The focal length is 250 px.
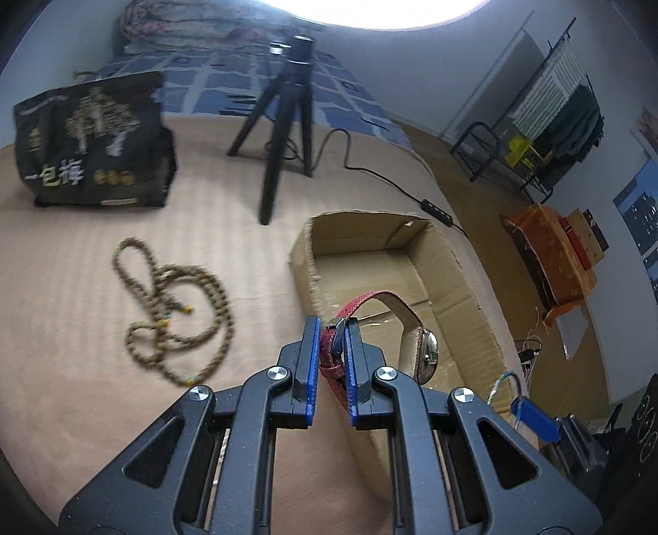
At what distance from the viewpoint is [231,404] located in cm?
6.5

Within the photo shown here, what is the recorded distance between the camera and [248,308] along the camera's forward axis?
0.697 ft

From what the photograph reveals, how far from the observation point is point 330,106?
1.797ft

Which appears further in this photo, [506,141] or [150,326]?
[506,141]

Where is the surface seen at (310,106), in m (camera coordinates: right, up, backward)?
(-0.021, 0.170, -0.245)

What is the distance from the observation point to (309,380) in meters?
0.08

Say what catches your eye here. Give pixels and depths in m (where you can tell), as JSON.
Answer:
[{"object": "wristwatch", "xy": [426, 356], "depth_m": 0.112}, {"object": "brown bead necklace", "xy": [181, 305]}, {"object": "black printed bag", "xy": [91, 144]}, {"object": "open cardboard box", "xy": [395, 243], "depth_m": 0.301}]

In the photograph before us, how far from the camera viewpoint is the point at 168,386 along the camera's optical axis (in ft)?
0.49

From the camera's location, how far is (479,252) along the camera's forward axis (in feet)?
3.44

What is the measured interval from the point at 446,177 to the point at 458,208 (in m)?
0.26

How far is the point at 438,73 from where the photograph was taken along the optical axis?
4.152ft

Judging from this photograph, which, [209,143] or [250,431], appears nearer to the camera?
[250,431]

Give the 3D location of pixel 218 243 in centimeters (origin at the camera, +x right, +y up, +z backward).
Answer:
(-11.0, 1.6, -23.5)

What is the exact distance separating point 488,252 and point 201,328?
4.177ft

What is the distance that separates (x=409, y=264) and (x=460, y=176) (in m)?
1.50

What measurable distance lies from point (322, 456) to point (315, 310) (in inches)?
5.00

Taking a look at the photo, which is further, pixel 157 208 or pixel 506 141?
pixel 506 141

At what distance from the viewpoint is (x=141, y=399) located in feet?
0.43
